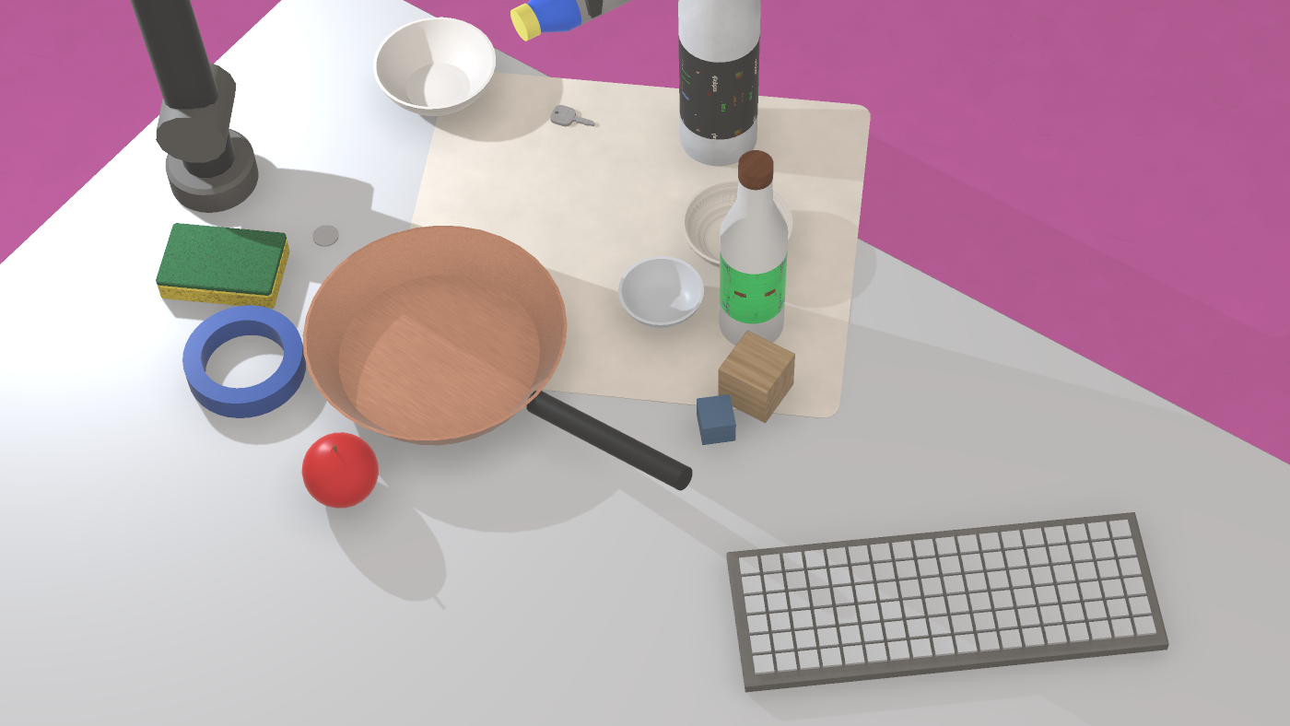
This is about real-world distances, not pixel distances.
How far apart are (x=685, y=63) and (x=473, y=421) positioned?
392mm

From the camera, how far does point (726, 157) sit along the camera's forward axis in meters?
2.26

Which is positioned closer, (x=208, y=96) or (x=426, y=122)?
(x=208, y=96)

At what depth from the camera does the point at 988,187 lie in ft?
10.46

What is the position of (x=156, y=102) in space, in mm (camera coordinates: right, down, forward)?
(-694, -370, 3307)

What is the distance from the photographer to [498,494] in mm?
2065

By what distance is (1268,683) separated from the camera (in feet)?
6.38

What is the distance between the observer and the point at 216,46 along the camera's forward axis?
3.37 meters

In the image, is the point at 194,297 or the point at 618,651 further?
the point at 194,297

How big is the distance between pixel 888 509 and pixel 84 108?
168.6 centimetres

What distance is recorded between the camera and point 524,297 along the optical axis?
217.1 cm

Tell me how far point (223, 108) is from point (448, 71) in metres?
0.27

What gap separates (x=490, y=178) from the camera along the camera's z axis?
2.27 metres

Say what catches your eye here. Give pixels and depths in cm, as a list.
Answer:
- bowl [661,291]: 218.2 cm
- coin [325,235]: 223.2 cm

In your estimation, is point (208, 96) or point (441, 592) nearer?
point (441, 592)

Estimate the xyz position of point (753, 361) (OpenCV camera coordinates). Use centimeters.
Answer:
(9.7, -0.1, 207.9)

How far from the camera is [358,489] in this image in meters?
2.02

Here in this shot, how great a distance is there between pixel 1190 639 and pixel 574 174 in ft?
2.42
